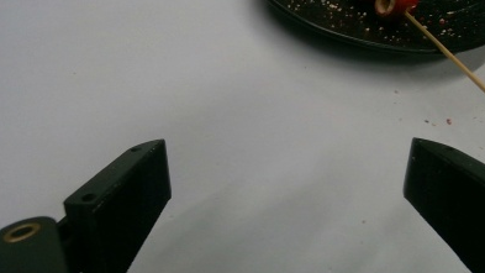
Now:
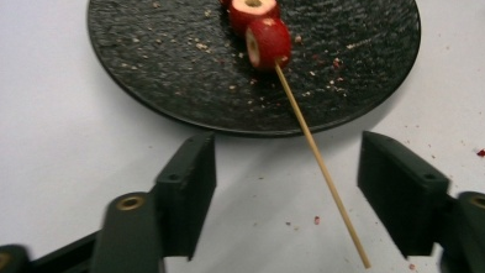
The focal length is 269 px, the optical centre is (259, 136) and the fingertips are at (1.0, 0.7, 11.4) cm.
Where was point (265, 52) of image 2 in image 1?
[401, 0]
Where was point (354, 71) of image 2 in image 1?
[460, 25]
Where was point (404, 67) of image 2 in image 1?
out of view
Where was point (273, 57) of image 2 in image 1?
[406, 4]
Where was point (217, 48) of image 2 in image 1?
[344, 9]
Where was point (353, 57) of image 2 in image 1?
[455, 19]
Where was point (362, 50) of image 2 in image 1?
[460, 14]
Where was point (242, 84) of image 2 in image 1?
[372, 29]
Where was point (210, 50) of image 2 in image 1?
[339, 9]
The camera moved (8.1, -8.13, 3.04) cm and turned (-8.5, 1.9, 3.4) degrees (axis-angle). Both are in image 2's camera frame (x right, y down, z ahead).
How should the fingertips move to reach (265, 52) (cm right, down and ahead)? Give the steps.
In image 1: (401, 0)
Lens distortion: small
Corrected for the turn = (401, 0) rotated by (8.5, -1.9, -3.4) degrees = (392, -61)
Shift in x = 392 - 265 = 127 px
Pixels from centre = 392 - 259 = 133 px
Depth = (focal length * move right - pixels from centre * move ahead) / shift = (269 * 8.1 - 133 * 3.04) / 127 = (2178.9 - 404.32) / 127 = 1774.58 / 127 = 14.0 cm
Right of the camera = (x - centre x) * depth / focal length = (265 - 259) * 14.0 / 269 = 0.3 cm
Down from the camera = (y - centre y) * depth / focal length = (52 - 136) * 14.0 / 269 = -4.4 cm
From the fingertips = (right, down, depth) - fingertips = (0.3, -4.4, 14.0) - (1.0, 0.7, 11.4) = (-0.7, -5.1, 2.6) cm
Between the fingers? no
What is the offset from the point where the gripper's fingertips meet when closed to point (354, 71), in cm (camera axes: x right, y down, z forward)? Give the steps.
In image 1: (460, 25)
Lens distortion: small
Corrected for the turn = (460, 25) rotated by (8.5, -1.9, -3.4) degrees = (453, -34)
Shift in y = -34 - 71 = -105 px
Pixels from centre = -34 - 136 = -170 px
Depth = (focal length * move down - pixels from centre * move ahead) / shift = (269 * (-8.13) - (-170) * 3.04) / (-105) = (-2186.97 - (-516.8)) / (-105) = -1670.17 / (-105) = 15.9 cm
Right of the camera = (x - centre x) * depth / focal length = (354 - 259) * 15.9 / 269 = 5.6 cm
Down from the camera = (y - centre y) * depth / focal length = (71 - 136) * 15.9 / 269 = -3.8 cm
From the fingertips = (right, down, depth) - fingertips = (5.6, -3.8, 15.9) - (1.0, 0.7, 11.4) = (4.6, -4.5, 4.5) cm
Between the fingers? no
